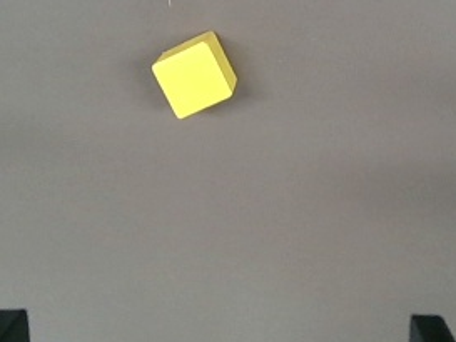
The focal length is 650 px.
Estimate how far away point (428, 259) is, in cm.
60.3
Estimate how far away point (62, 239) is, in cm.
61.3
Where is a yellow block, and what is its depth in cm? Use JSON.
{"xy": [194, 75], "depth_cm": 51.0}
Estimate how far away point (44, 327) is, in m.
0.640
